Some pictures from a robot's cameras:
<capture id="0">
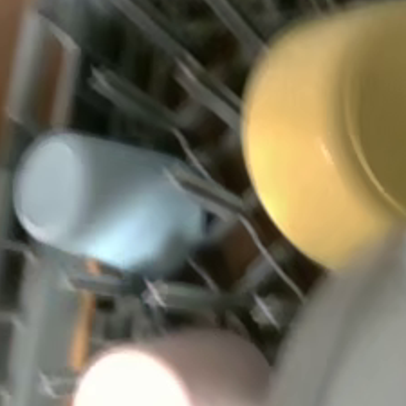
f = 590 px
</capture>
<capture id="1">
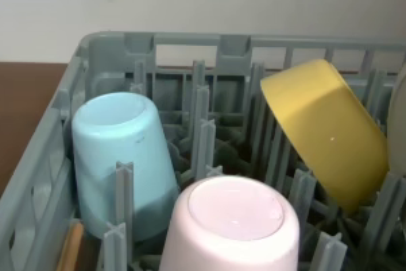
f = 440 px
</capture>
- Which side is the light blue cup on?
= left
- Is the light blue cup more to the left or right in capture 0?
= left
